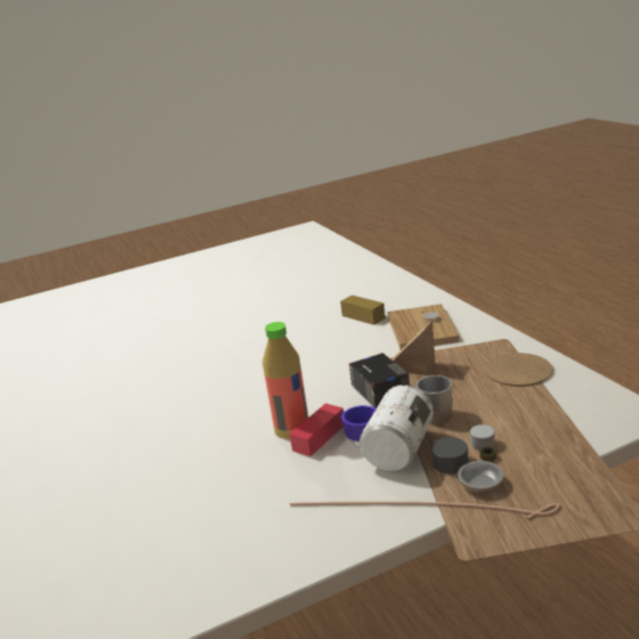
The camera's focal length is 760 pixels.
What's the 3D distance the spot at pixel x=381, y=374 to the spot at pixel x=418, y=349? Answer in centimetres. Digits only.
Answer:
9
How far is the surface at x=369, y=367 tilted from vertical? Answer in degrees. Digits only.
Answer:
90
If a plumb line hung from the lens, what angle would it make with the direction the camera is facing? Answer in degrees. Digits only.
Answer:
65
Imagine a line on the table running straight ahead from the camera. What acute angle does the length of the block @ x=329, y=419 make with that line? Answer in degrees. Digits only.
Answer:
39
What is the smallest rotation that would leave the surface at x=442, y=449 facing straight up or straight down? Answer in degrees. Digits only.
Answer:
1
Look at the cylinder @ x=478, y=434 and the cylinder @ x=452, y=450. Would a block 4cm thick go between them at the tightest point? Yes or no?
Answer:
no
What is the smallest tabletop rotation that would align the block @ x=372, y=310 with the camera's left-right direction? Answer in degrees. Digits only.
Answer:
44
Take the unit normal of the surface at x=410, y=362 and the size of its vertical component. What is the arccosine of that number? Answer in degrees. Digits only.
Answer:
90
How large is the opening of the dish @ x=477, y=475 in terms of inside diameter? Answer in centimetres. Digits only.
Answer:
5
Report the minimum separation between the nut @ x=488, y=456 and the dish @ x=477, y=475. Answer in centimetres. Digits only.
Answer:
2
